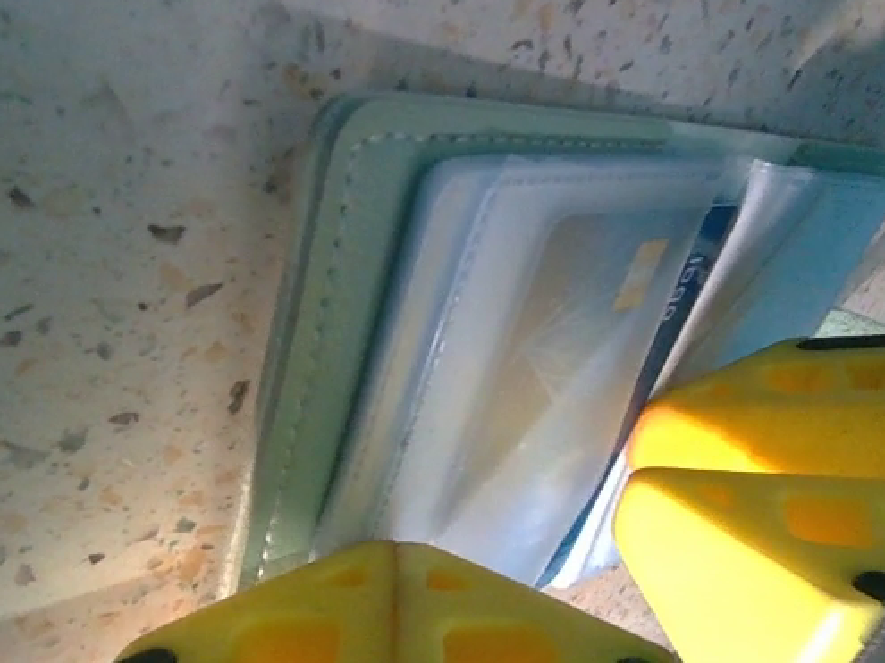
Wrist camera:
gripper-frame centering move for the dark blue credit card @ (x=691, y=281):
right 50mm; up 26mm
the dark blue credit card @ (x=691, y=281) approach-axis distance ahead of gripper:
42mm
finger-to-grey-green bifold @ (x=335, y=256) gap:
48mm
